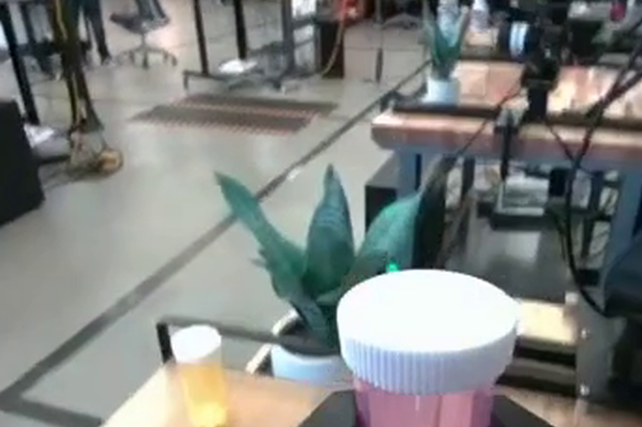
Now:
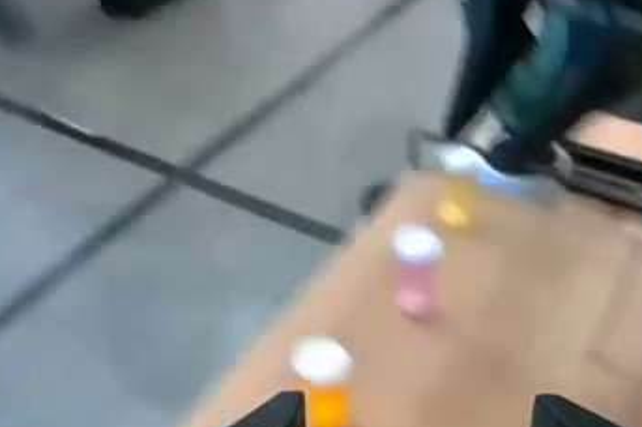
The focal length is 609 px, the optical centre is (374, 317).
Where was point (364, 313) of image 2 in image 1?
out of view
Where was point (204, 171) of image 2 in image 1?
[28, 394]
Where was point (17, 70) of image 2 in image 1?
out of view
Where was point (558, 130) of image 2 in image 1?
moved
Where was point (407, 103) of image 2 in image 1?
[251, 302]
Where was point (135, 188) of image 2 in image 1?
out of view
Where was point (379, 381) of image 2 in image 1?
out of view
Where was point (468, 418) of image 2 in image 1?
out of view
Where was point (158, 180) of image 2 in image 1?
out of view
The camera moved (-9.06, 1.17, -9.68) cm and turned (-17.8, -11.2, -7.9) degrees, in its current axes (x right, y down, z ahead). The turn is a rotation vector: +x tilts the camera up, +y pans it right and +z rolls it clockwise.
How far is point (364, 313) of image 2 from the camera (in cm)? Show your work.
Match in image 1: out of view, so can't triangulate
Estimated depth ≈ 42.3 cm
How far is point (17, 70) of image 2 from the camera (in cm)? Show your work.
Match in image 1: out of view, so can't triangulate
Estimated depth ≈ 273.6 cm
